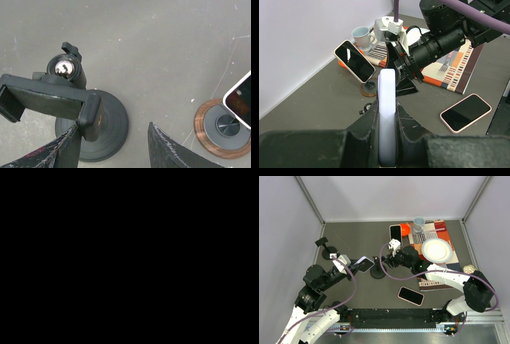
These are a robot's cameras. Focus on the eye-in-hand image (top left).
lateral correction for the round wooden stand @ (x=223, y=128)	15.9 cm to the right
